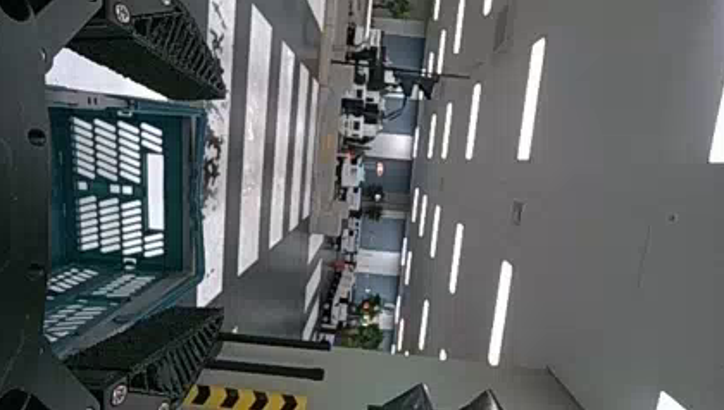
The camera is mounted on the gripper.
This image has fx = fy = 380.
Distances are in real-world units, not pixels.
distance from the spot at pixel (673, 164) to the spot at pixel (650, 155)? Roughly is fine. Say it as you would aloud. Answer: Twenty centimetres.
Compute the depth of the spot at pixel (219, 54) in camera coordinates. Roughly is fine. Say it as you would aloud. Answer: Two hundred forty-three centimetres.
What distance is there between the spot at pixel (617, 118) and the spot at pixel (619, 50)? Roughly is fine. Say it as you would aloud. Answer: Forty-nine centimetres.
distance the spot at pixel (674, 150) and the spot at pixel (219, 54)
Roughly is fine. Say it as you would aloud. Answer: Two hundred seventy-five centimetres.
